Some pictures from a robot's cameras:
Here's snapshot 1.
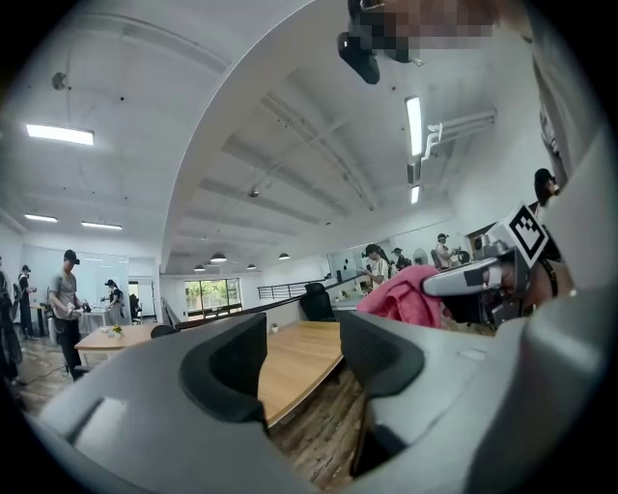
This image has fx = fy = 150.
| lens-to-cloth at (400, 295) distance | 0.6 ft |
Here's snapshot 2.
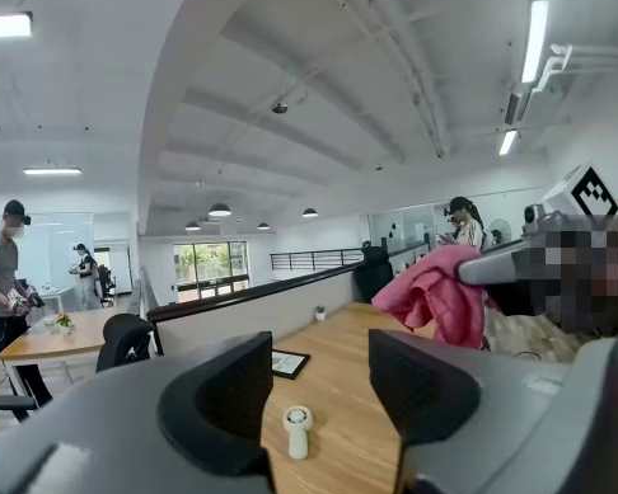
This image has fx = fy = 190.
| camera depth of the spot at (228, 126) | 10.7 ft |
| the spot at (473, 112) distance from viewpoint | 8.3 ft |
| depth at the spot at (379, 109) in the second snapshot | 9.8 ft |
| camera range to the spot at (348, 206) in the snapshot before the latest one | 18.8 ft |
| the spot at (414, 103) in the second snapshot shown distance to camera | 7.9 ft |
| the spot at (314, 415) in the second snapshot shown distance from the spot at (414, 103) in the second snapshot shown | 12.6 ft |
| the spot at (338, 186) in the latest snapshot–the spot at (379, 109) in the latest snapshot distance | 10.8 ft |
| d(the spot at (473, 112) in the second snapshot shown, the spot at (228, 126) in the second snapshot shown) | 16.1 ft |
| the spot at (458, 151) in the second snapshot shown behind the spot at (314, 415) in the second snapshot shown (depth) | 12.2 ft |
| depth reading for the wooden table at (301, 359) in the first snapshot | 2.5 ft |
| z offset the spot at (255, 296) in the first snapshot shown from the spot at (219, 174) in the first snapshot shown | 13.6 ft |
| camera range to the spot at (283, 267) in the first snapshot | 23.2 ft |
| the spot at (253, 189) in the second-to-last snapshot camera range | 8.5 ft |
